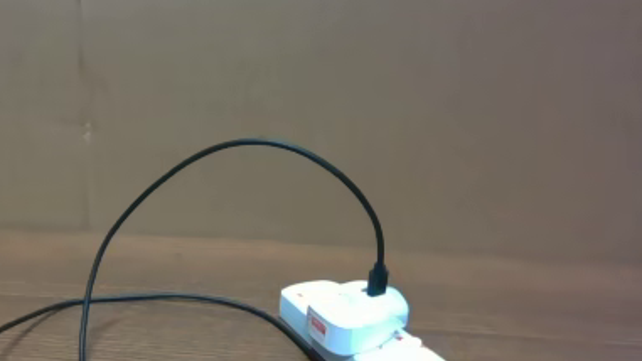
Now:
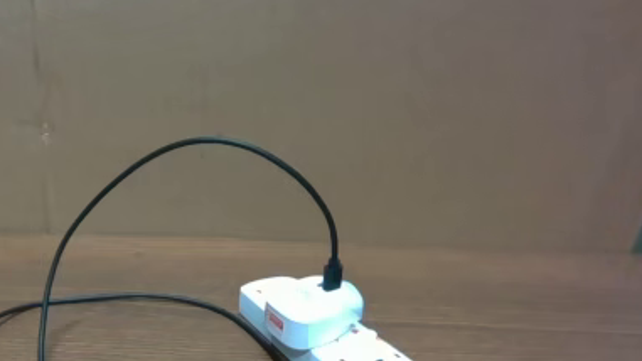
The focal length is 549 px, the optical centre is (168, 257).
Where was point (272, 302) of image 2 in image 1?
[314, 306]
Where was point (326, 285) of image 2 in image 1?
[370, 291]
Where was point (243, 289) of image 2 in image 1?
[284, 292]
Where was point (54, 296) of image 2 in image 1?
[95, 294]
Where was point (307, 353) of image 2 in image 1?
[350, 359]
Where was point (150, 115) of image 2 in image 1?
[193, 116]
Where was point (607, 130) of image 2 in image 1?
out of view
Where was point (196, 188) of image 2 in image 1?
[236, 189]
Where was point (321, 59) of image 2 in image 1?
[367, 61]
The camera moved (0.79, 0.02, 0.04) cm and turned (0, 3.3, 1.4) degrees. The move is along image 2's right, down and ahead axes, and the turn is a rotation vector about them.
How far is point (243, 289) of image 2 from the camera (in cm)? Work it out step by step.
In image 1: (284, 292)
Lens distortion: small
Without the rotation = (284, 292) rotated by (0, -3.3, -1.4) degrees = (252, 289)
Parallax in x = 252 - 243 = 9 px, too small to triangulate
Estimated depth ~ 47.1 cm
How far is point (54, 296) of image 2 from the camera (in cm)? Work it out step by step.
In image 1: (95, 294)
Lens distortion: small
Without the rotation = (95, 294) rotated by (0, -3.3, -1.4) degrees = (63, 297)
Parallax in x = 63 - 54 = 9 px, too small to triangulate
Estimated depth ~ 51.2 cm
